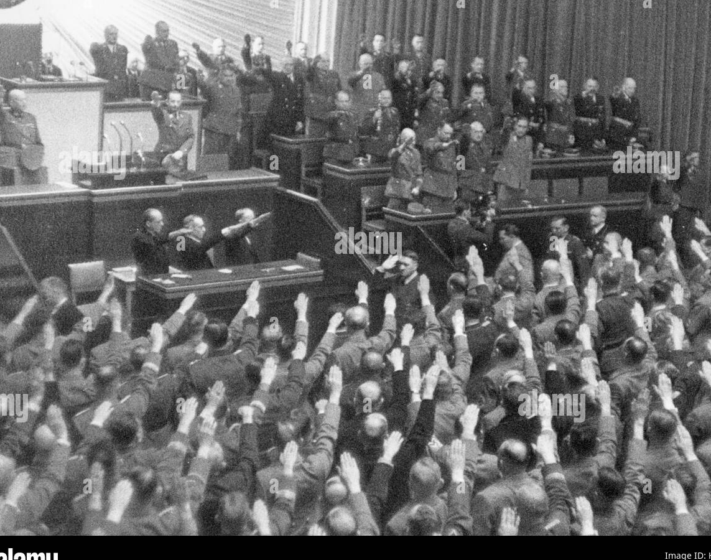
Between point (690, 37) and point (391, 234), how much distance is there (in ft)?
16.0

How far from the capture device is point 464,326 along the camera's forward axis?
24.9 feet

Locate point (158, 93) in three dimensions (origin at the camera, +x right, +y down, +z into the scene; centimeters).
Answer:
(-177, -167, 1160)

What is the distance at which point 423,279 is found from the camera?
7786 mm

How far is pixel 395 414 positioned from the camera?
251 inches

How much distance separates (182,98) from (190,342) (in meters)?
5.26

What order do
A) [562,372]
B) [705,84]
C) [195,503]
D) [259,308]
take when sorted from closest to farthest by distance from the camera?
[195,503], [562,372], [259,308], [705,84]

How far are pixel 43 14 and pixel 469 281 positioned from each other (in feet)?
24.1

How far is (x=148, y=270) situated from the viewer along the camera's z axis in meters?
8.91

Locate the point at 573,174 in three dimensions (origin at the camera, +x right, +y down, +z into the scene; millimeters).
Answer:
(2067, -998, 12225)

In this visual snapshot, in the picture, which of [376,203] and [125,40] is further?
[125,40]

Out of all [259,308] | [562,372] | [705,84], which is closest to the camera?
[562,372]

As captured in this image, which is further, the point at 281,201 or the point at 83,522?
the point at 281,201

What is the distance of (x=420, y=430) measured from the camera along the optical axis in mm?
6032

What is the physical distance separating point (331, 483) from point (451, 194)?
591 centimetres

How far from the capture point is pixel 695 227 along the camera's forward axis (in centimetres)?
1156

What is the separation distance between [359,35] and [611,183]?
4436mm

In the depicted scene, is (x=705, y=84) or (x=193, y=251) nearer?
(x=193, y=251)

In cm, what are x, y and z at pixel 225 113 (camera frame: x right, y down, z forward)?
(-119, -152, 1186)

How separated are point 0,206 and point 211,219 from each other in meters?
1.70

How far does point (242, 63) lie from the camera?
1545cm

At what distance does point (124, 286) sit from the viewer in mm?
8821

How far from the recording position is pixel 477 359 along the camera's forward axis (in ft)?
24.4
